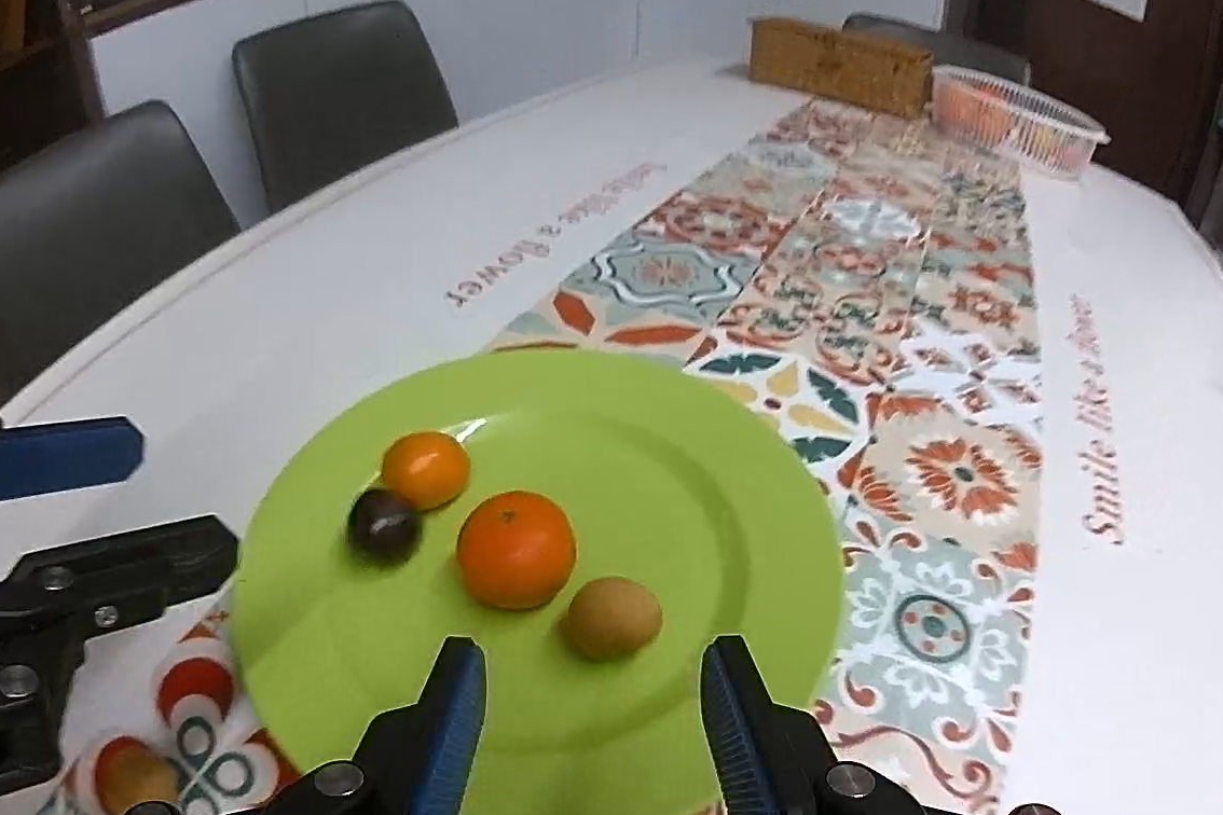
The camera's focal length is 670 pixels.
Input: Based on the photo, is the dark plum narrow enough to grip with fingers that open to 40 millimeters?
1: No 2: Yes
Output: 2: Yes
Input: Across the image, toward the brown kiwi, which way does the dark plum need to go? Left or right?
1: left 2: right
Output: 2: right
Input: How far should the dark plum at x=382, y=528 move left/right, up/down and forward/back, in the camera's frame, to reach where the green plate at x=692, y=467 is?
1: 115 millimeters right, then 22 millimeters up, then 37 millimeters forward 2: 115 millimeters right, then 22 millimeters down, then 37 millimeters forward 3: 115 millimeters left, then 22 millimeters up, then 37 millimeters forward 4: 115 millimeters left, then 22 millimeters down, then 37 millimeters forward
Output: 1: 115 millimeters right, then 22 millimeters up, then 37 millimeters forward
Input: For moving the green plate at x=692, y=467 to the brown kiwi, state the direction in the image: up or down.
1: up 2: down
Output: 2: down
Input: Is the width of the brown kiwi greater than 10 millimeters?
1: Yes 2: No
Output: 1: Yes
